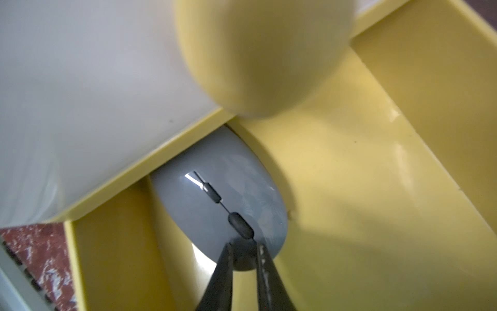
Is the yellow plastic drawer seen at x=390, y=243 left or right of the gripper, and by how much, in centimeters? Right by 9.0cm
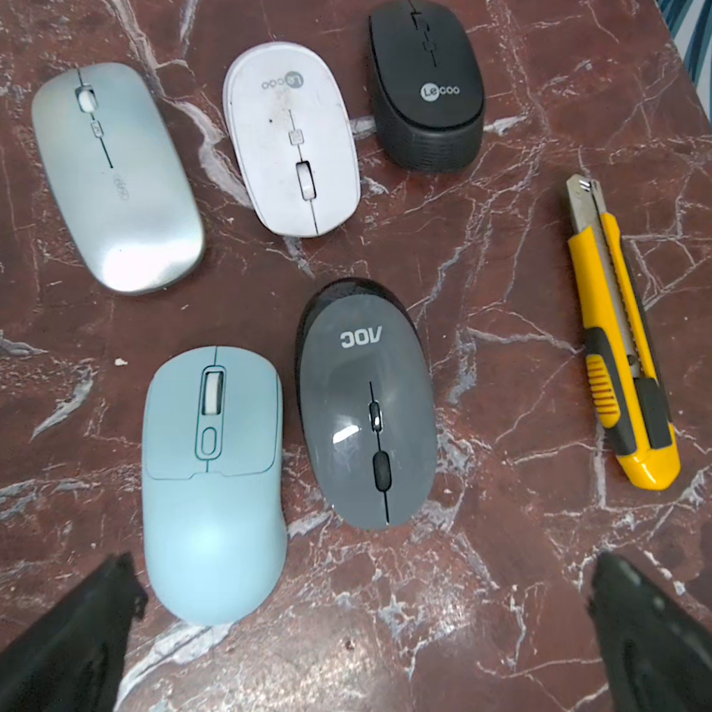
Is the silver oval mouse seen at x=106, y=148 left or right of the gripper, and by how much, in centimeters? Left by 11.9cm
